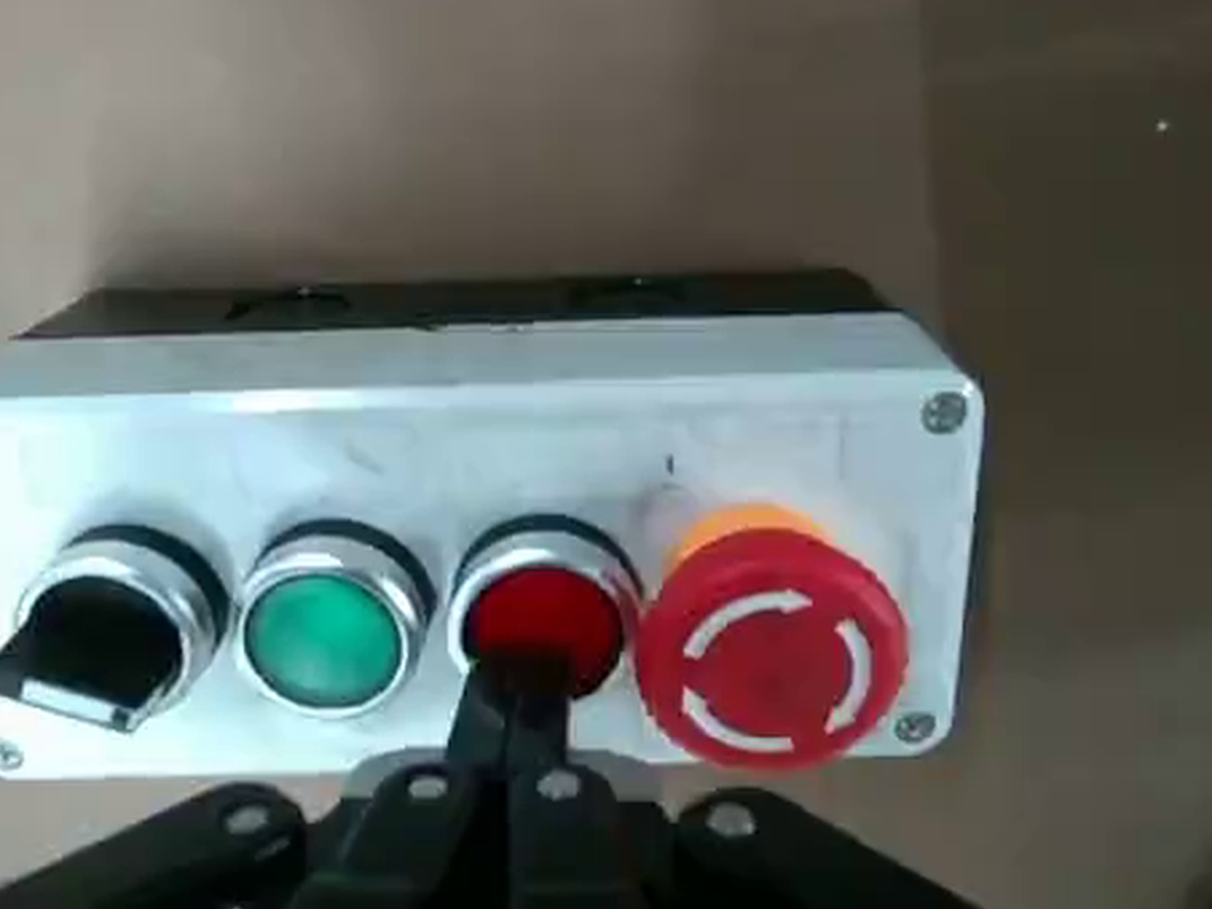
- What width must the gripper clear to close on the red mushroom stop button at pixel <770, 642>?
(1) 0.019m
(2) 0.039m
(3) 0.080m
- 2
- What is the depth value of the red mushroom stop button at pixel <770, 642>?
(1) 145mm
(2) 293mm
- 1
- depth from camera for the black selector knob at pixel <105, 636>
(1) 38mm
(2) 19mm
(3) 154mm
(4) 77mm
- 3
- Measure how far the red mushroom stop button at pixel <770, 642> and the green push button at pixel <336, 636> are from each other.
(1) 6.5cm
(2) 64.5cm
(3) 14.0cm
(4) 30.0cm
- 1
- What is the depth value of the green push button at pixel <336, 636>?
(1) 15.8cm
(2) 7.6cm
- 1
